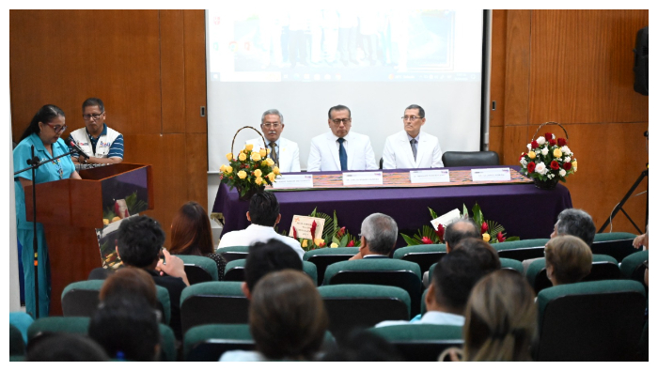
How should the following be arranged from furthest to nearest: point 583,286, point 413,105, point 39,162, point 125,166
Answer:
1. point 413,105
2. point 125,166
3. point 39,162
4. point 583,286

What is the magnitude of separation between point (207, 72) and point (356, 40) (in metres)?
1.40

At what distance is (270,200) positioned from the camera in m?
3.31

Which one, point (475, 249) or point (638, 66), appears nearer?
point (475, 249)

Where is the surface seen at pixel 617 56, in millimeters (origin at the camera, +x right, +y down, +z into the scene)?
(2749, -1229, 5891)

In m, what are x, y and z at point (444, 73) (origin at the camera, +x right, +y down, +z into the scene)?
(1.09, -1.06, 5.83)

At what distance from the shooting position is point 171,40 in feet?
18.1

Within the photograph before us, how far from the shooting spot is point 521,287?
5.03 feet

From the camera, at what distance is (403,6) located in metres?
5.46

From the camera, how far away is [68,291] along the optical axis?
6.79 feet

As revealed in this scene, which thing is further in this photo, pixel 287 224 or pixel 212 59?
pixel 212 59

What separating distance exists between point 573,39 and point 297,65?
8.59 feet

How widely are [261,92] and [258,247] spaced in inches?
151

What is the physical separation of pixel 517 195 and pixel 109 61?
3664mm

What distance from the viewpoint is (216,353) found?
1.60 metres

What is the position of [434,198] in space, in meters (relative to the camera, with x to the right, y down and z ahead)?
(0.73, 0.09, 4.25)

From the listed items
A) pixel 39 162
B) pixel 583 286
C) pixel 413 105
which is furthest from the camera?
pixel 413 105

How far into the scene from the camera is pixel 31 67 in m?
5.41

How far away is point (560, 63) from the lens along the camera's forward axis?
584 cm

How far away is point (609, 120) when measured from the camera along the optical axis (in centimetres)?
600

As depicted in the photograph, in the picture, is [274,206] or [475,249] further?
[274,206]

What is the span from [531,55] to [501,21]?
1.42 ft

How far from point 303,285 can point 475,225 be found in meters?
1.64
